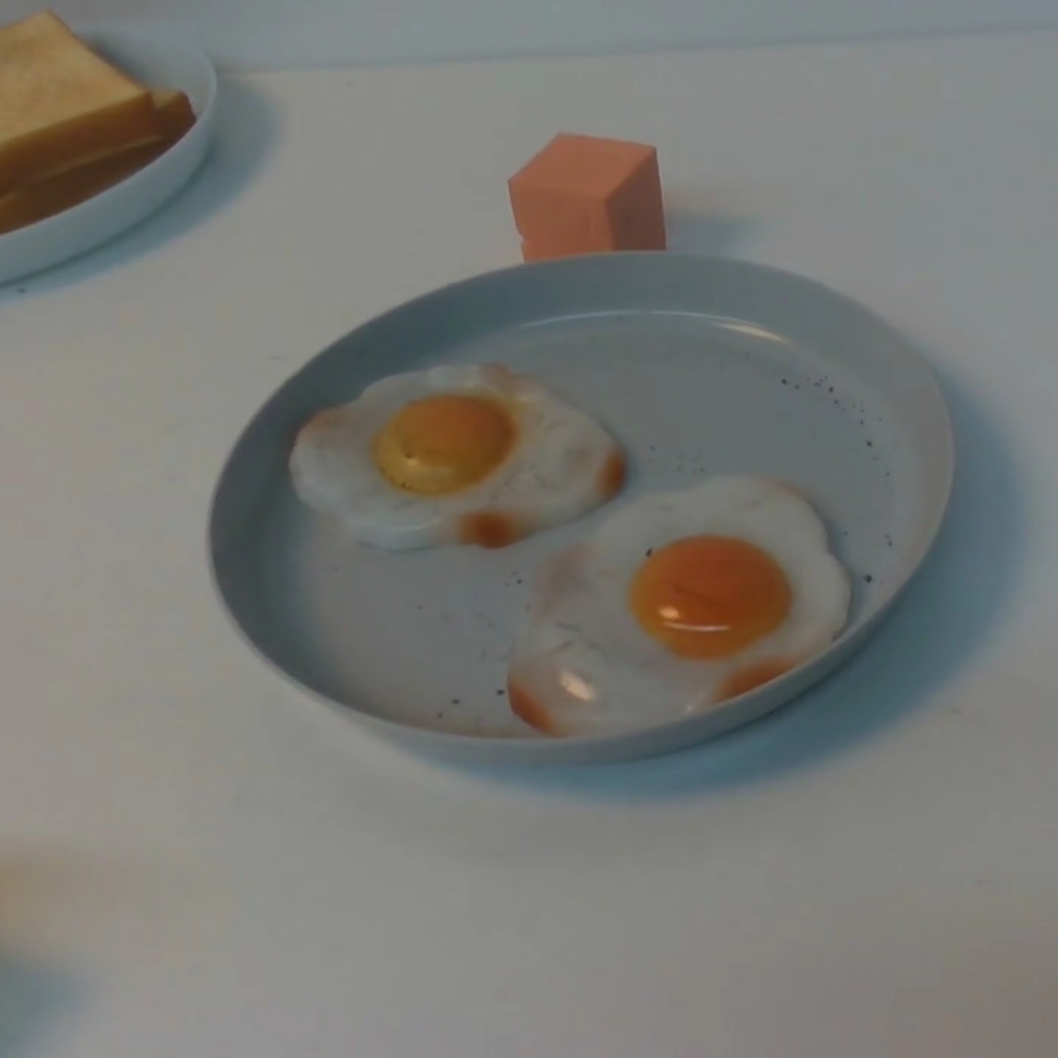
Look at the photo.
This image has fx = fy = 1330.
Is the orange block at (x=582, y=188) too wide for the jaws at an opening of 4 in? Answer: no
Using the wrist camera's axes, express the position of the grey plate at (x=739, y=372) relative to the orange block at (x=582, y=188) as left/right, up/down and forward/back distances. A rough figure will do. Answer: right 2 in, down 2 in and back 1 in
